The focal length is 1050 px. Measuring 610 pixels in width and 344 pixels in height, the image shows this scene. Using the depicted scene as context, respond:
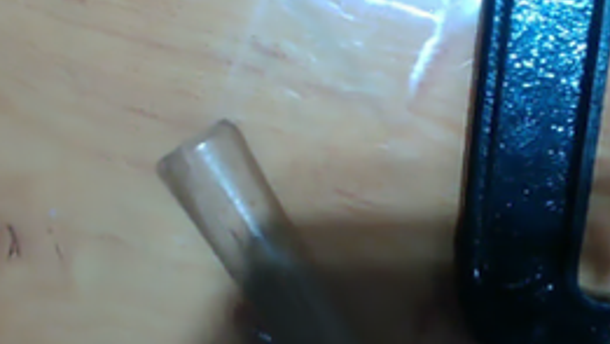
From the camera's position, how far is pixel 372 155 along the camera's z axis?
41.9cm

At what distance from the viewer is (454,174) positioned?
417 mm

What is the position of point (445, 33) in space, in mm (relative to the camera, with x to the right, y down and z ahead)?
(54, -53, 411)

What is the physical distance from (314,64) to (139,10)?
7.2 cm

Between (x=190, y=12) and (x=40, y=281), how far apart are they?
0.126 meters

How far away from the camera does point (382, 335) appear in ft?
1.401

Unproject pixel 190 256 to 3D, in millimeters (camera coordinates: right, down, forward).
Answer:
(-47, 34, 427)

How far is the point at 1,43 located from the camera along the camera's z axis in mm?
420

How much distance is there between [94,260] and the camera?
429 mm

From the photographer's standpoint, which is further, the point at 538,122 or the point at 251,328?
the point at 251,328

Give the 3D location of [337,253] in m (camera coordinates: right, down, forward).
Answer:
(0.013, 0.033, 0.424)

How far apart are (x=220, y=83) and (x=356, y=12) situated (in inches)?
2.34

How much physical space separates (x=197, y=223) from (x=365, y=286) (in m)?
0.074

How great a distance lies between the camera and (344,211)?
1.383 ft

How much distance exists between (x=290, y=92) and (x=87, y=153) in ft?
0.280

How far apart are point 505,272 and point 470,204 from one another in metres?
0.030

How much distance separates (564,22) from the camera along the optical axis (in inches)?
15.58

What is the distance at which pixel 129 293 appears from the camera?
430 mm

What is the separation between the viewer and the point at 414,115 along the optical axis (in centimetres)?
41.5
